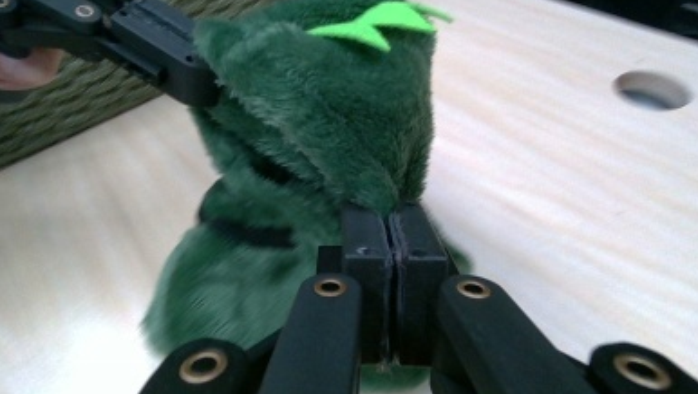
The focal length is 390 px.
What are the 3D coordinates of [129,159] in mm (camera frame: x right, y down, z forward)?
(-170, -29, 299)

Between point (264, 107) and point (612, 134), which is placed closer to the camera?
point (264, 107)

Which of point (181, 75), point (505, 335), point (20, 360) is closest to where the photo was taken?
point (505, 335)

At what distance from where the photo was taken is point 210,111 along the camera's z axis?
0.466 feet

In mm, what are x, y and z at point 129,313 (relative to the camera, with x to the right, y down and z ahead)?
(-124, 66, 218)

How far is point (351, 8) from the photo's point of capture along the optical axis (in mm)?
107

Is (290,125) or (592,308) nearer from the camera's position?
(290,125)

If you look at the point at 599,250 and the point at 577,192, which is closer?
the point at 599,250

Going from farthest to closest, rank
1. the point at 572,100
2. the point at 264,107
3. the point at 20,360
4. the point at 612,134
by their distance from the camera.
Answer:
the point at 572,100
the point at 612,134
the point at 20,360
the point at 264,107

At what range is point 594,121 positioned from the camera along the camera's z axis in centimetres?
28.7

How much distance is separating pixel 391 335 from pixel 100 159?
30.7 cm

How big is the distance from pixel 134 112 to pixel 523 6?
38.8 centimetres

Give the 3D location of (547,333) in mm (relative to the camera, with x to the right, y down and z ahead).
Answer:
(98, 68, 197)

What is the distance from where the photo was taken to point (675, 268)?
0.699 ft

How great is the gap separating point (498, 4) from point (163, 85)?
37.6cm

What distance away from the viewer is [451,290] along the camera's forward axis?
68 mm

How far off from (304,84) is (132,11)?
9.8 cm

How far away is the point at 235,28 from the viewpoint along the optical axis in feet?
0.308

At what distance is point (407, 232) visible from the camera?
82 mm

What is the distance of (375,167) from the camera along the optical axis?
95 mm

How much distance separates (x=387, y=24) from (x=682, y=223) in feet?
0.755

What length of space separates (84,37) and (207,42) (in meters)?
0.076

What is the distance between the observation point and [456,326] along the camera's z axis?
62 millimetres
